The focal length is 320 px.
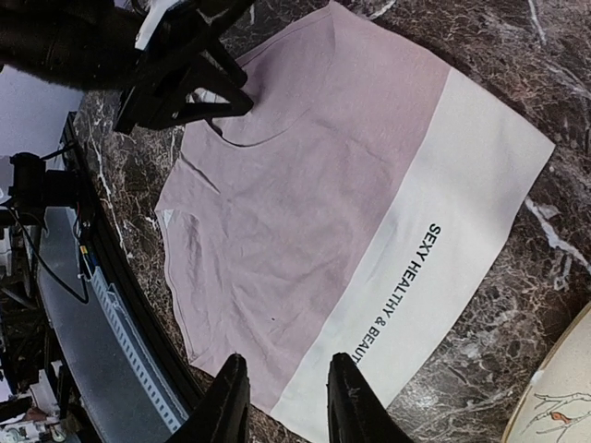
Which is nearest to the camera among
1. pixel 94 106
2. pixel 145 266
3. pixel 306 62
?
pixel 306 62

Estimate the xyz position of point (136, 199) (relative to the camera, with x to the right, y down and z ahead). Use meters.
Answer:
(-0.186, -0.027, 0.361)

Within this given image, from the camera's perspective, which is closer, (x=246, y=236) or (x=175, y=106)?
(x=175, y=106)

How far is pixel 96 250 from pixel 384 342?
1.452 ft

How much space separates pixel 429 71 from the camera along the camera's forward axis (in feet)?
0.57

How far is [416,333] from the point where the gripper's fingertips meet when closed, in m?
0.12

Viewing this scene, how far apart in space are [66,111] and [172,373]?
1.895 feet

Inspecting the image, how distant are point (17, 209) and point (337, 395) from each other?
51.1 cm

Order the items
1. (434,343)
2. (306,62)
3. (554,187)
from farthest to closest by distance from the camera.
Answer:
(306,62) → (434,343) → (554,187)

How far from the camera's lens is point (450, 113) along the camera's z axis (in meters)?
0.17

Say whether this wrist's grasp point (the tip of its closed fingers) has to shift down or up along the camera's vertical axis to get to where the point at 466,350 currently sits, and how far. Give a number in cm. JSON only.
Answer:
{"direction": "down", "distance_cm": 2.8}

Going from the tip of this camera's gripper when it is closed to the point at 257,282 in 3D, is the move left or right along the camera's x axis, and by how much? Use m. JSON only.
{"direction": "left", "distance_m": 0.024}

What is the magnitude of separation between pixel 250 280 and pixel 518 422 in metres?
0.22

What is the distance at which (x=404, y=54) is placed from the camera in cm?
18.2

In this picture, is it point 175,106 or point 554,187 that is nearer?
point 554,187

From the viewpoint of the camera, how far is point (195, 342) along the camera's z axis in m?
0.30

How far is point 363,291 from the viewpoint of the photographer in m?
0.20

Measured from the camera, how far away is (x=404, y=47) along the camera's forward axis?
0.18 metres

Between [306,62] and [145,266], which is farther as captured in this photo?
[145,266]

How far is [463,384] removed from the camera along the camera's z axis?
0.16 meters

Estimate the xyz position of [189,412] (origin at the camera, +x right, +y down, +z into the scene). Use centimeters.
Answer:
(-11.6, 22.8, 32.0)

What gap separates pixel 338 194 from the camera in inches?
8.40

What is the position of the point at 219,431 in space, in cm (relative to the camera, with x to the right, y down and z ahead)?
(-1.6, 5.0, 6.3)

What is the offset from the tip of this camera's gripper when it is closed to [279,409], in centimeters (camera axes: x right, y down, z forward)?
(-0.7, 11.3, 15.1)

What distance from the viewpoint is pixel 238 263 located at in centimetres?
26.3

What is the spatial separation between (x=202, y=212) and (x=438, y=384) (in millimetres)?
240

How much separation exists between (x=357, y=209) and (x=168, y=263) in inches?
8.49
